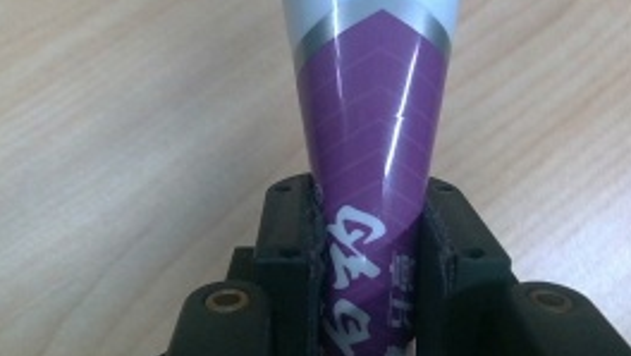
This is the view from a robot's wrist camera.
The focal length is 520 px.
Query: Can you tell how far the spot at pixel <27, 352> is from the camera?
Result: It's roughly 15.8 centimeters from the lens.
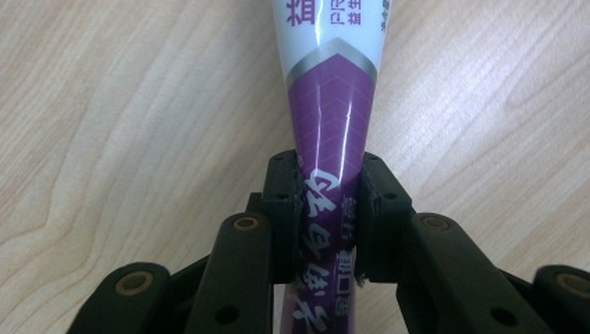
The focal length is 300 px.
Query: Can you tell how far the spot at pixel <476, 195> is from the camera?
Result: It's roughly 12.7 centimeters from the lens.
